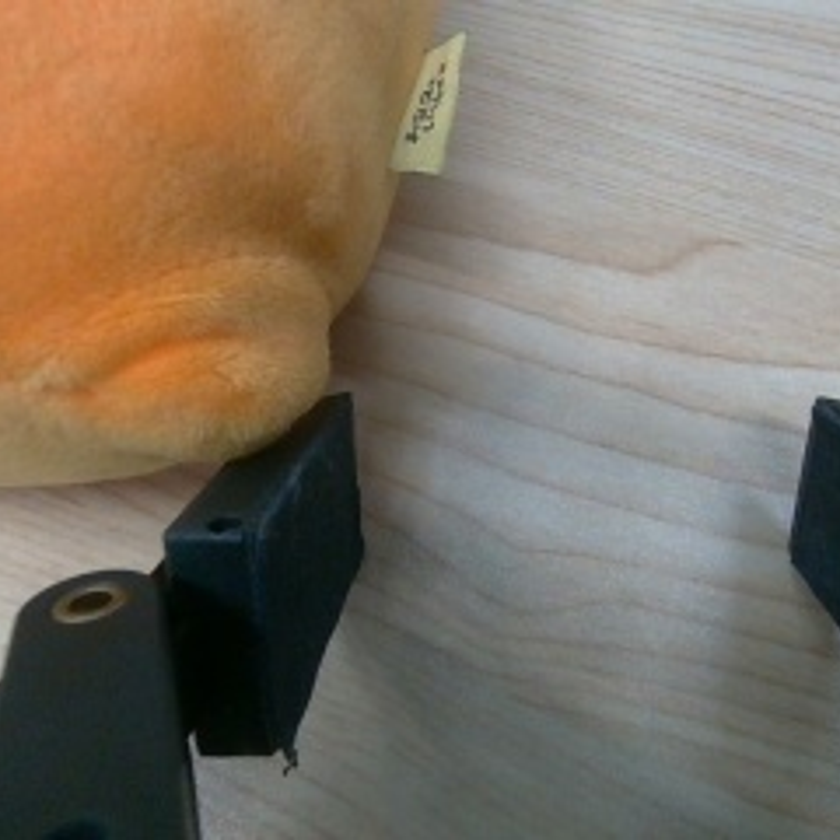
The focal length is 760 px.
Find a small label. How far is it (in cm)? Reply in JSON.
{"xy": [418, 155], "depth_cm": 10.4}
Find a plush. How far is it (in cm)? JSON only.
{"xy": [78, 183], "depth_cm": 6.4}
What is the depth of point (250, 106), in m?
0.072
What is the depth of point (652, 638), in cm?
10.2
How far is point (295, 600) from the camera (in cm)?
7.0
